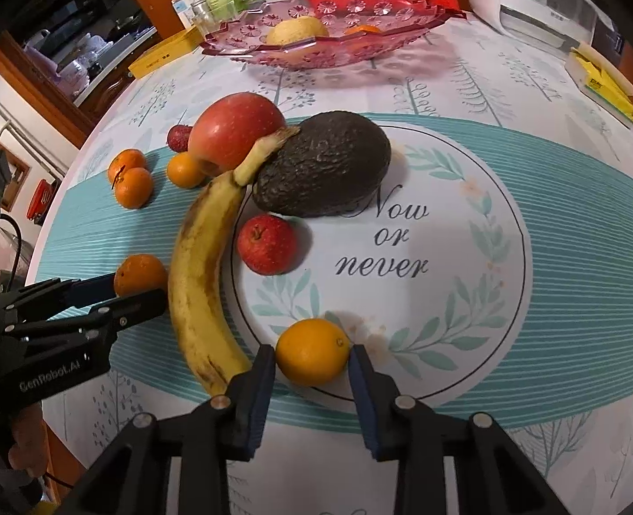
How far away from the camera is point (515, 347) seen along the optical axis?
0.373 ft

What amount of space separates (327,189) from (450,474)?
170 millimetres

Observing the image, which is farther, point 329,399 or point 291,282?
point 291,282

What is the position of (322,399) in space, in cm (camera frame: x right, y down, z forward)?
(0.3, 7.4, 12.5)

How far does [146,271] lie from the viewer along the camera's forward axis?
146mm

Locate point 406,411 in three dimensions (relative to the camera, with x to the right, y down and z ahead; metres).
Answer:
(0.027, 0.045, 0.066)

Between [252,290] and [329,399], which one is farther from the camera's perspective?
[252,290]

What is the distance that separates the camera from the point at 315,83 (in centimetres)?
23.2

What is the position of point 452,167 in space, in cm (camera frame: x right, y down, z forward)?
(9.7, -6.6, 16.5)

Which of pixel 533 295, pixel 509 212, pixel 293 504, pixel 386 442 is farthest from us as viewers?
pixel 509 212

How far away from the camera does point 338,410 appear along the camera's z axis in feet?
0.399

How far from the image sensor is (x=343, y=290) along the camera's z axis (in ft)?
0.480

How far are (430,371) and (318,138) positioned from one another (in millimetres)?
132

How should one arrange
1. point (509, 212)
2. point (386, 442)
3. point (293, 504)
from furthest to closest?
point (509, 212), point (293, 504), point (386, 442)

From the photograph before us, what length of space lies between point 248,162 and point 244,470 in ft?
0.580

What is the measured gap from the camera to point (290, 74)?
0.249 meters

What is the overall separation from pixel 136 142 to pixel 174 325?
28.8 cm

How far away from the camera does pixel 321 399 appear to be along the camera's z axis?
126 millimetres

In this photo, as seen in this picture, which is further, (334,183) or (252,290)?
(252,290)

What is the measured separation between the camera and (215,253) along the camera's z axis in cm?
14.4

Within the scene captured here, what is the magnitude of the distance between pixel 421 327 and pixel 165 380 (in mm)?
165

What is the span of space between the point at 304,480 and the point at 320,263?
0.128 metres

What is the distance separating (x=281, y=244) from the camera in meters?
0.138
